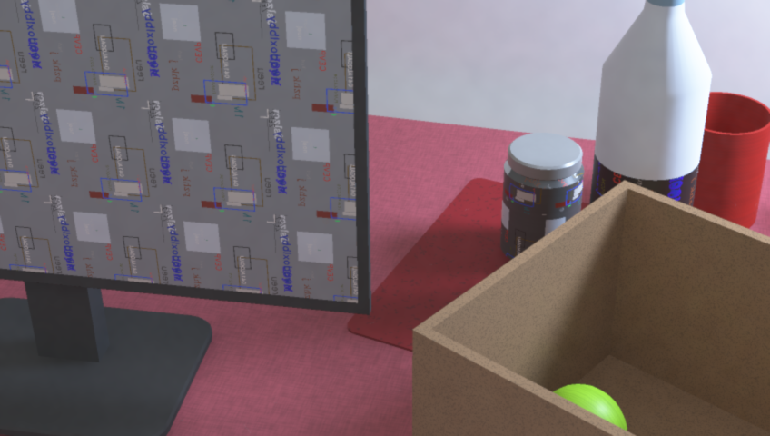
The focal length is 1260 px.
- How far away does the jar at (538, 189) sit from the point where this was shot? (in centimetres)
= 115.1
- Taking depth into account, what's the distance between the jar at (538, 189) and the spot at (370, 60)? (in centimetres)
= 45.6
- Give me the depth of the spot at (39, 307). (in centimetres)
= 105.6
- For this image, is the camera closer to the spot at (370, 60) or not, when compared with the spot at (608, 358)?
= No
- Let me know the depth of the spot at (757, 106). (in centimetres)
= 124.8
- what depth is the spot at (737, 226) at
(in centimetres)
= 95.1
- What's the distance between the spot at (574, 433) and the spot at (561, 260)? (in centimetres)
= 20.4
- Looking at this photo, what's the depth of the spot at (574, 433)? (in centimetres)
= 78.0
